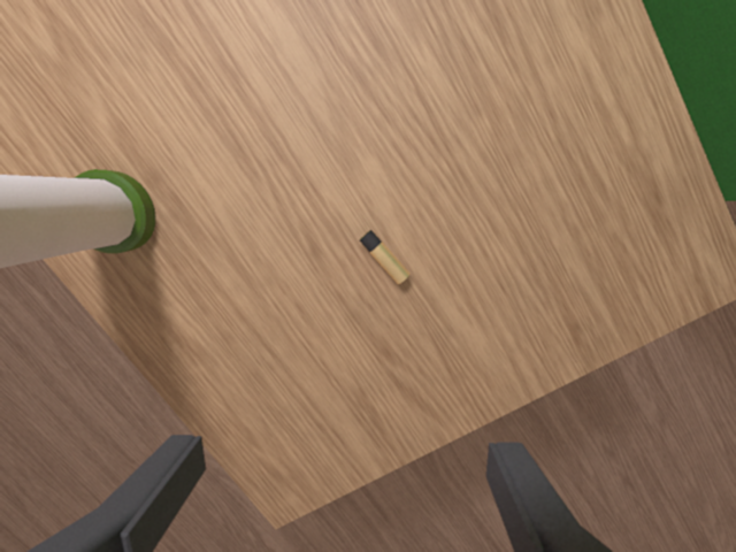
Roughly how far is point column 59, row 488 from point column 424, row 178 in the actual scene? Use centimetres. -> 211.2
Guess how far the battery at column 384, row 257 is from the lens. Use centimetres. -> 35.8
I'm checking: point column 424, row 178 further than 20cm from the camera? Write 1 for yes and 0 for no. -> 1
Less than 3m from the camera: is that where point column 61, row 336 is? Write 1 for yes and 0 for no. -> 1
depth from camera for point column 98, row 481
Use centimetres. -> 147.1
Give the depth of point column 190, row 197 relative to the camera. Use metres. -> 0.370
